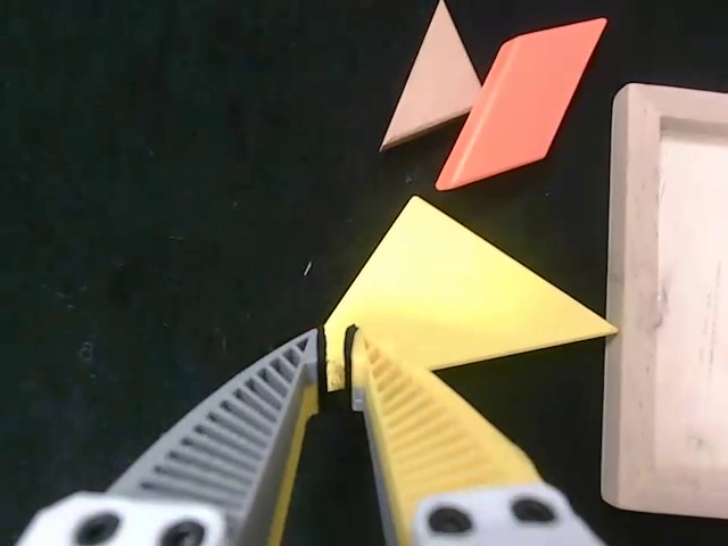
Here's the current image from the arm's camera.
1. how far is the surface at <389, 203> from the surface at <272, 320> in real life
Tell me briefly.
The distance from the surface at <272, 320> to the surface at <389, 203> is 48 millimetres.
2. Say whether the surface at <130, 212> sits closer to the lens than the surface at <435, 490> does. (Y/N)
N
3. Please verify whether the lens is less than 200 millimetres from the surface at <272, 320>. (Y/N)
Y
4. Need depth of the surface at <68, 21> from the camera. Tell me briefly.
In this image, the depth of the surface at <68, 21> is roughly 156 millimetres.
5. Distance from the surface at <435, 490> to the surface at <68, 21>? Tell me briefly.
The distance of the surface at <68, 21> from the surface at <435, 490> is about 165 millimetres.
